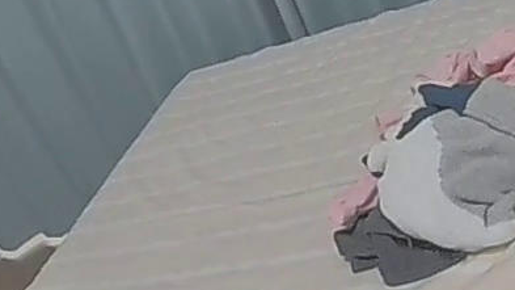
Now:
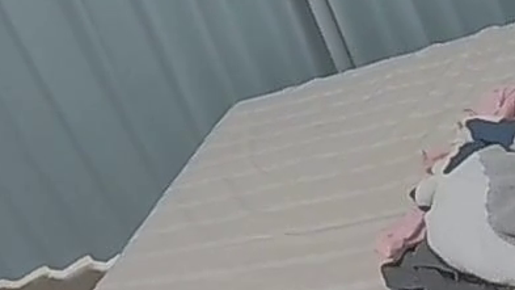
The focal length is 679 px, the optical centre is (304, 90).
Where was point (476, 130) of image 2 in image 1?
[429, 95]
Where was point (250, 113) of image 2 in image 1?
[202, 83]
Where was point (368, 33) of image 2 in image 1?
[322, 1]
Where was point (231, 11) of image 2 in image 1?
out of view
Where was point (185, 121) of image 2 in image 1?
[139, 94]
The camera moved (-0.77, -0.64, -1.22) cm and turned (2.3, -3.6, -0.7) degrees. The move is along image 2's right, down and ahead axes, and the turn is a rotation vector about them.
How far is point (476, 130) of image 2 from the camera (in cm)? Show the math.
In image 1: (429, 95)
Lens distortion: small
With the camera's turn undone = (429, 95) rotated by (-2.3, 3.6, 0.7) degrees = (474, 124)
Shift in y = 124 - 130 = -6 px, too small to triangulate
Depth: about 81.8 cm
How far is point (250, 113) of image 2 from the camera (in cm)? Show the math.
In image 1: (202, 83)
Lens distortion: small
With the camera's turn undone = (202, 83) rotated by (-2.3, 3.6, 0.7) degrees = (245, 109)
Shift in x = 245 - 250 = -5 px, too small to triangulate
Depth: about 159.9 cm
